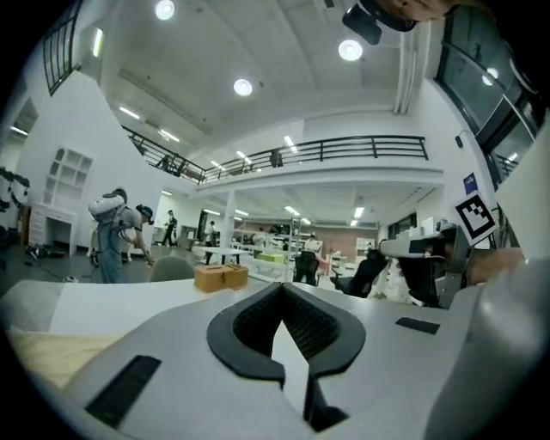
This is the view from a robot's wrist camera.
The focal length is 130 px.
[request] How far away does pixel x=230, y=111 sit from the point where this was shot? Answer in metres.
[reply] It's 4.204 m away.
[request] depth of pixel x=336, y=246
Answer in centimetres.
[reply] It's 674.5 cm away.
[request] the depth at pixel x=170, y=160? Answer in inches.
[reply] Depth: 162.9 in.
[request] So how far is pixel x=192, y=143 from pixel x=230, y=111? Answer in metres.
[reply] Roughly 3.445 m in a straight line.
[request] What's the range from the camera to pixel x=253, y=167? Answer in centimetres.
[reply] Maybe 434.3 cm.
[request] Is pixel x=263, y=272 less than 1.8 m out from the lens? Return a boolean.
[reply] false
